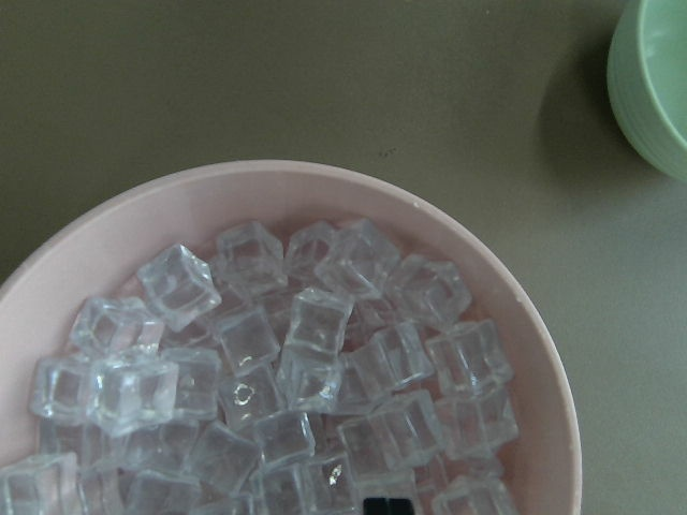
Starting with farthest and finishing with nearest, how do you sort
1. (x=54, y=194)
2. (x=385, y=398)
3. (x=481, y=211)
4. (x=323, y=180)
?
(x=481, y=211) > (x=54, y=194) > (x=385, y=398) > (x=323, y=180)

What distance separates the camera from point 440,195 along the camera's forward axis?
27.1cm

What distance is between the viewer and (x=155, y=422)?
0.626 feet

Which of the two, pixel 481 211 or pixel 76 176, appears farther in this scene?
pixel 481 211

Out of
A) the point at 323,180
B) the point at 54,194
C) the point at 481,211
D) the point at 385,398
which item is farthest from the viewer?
the point at 481,211

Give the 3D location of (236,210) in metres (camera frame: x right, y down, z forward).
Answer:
(-0.039, -0.016, 0.180)

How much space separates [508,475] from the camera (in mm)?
193

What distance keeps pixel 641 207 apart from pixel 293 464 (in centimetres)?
24.0

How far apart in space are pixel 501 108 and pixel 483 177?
0.136 feet

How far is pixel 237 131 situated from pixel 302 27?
68 millimetres

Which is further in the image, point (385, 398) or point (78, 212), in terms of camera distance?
point (78, 212)

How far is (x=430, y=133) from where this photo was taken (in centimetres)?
27.3

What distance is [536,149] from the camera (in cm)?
28.1

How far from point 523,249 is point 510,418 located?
0.11 m

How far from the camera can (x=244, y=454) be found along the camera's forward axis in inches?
8.08

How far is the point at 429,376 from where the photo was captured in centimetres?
19.5

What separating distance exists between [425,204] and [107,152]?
17.1 centimetres

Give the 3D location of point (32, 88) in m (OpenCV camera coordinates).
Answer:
(-0.155, -0.083, 0.245)

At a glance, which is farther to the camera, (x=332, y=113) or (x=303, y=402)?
(x=332, y=113)

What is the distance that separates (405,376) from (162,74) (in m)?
0.19

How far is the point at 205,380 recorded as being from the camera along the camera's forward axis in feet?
0.66

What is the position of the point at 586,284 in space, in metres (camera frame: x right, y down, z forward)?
(0.136, 0.016, 0.280)

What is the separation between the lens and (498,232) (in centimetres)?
27.5
